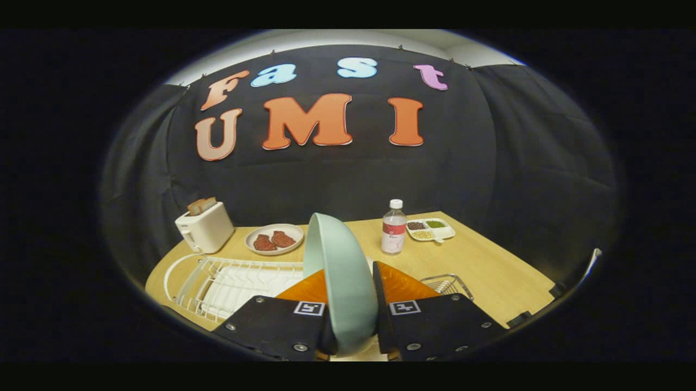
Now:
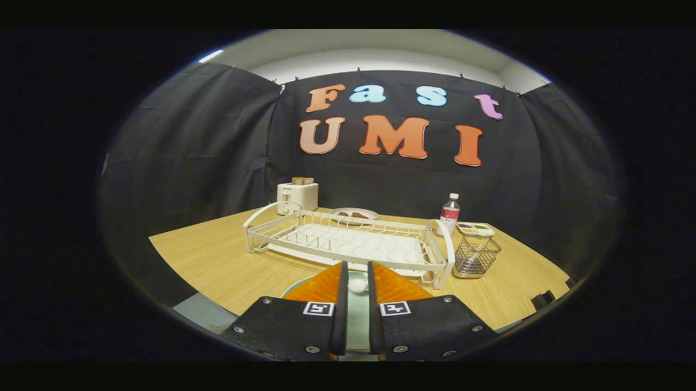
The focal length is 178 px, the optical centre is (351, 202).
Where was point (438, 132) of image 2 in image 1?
[365, 109]
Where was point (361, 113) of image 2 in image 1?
[263, 98]
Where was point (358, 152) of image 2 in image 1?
[262, 149]
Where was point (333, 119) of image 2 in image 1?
[229, 112]
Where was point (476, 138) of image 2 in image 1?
[415, 112]
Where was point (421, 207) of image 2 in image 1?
[356, 206]
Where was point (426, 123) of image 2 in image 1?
[348, 98]
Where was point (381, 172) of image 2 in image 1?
[297, 170]
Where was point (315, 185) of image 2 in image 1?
[219, 207]
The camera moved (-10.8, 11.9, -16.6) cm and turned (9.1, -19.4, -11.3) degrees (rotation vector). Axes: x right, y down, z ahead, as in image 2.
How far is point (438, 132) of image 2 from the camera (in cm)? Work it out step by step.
Match in image 1: (365, 109)
Lens distortion: too large to triangulate
Depth ≈ 72.2 cm
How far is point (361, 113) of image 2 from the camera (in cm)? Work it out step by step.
Match in image 1: (263, 98)
Lens distortion: too large to triangulate
Depth ≈ 80.3 cm
